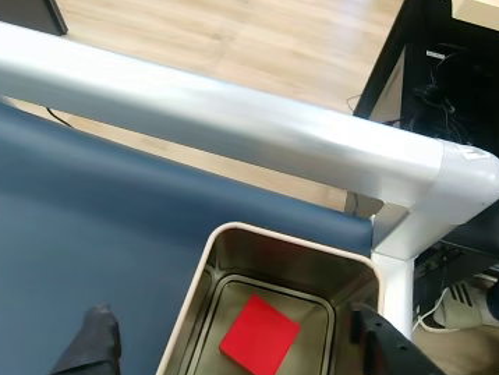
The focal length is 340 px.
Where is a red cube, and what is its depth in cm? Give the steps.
Location: (261, 336)
Opposite edges: (234, 322), (284, 355)
Size in pixels = sqrt((284 - 234)^2 + (355 - 322)^2) = 60 px
Physical size ≈ 3.2 cm
Depth = focal length * physical size / size in pixels = 340 * 3.2 / 60 = 18.1 cm
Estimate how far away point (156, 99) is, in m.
0.178
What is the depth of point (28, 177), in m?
0.240
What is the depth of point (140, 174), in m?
0.249
